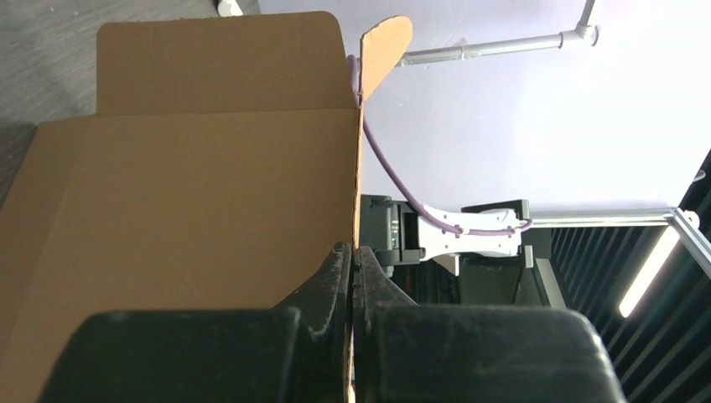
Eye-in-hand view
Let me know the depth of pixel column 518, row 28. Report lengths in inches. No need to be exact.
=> The depth is 27 inches.
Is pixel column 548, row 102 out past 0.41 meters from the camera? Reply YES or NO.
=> YES
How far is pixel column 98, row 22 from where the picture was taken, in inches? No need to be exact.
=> 13 inches or so.
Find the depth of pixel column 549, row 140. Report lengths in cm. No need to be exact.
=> I'd estimate 82 centimeters.
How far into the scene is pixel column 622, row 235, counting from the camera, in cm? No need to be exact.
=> Its depth is about 295 centimeters.
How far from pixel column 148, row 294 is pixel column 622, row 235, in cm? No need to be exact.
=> Somewhere around 361 centimeters.
